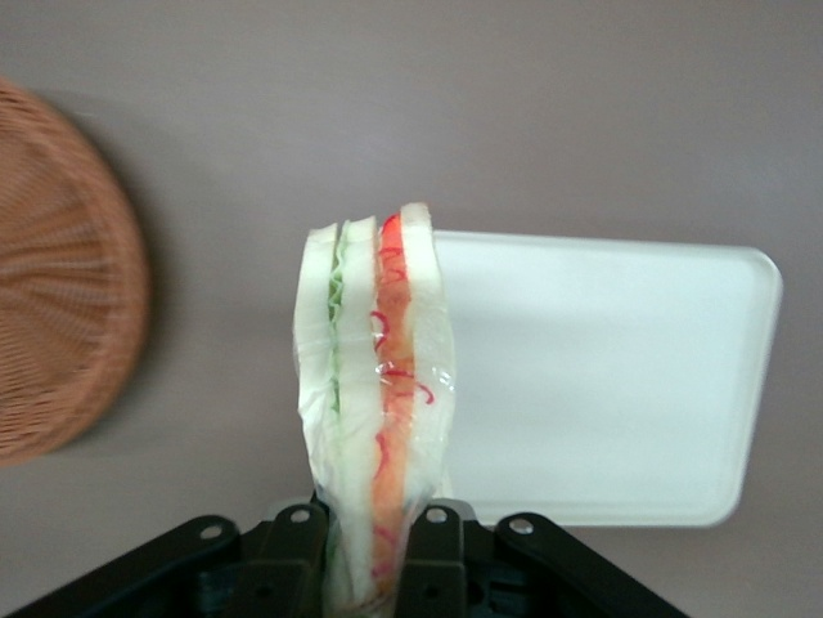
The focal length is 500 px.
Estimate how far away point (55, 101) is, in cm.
37.7
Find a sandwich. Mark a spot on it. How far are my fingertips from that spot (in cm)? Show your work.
Where the fingertips would meet: at (378, 475), depth ≈ 16.3 cm
Sandwich: at (376, 386), depth ≈ 13.3 cm
Forward = object depth - fingertip depth = 13.3 - 16.3 = -3.0 cm
Right of the fingertips ≈ 0.2 cm
Down from the fingertips ≈ -3.3 cm
Straight-line distance = sqrt(forward^2 + right^2 + down^2) = sqrt((-3.0)^2 + 0.2^2 + (-3.3)^2) = 4.5 cm
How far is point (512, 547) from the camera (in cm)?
10.4
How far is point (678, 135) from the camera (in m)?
0.416
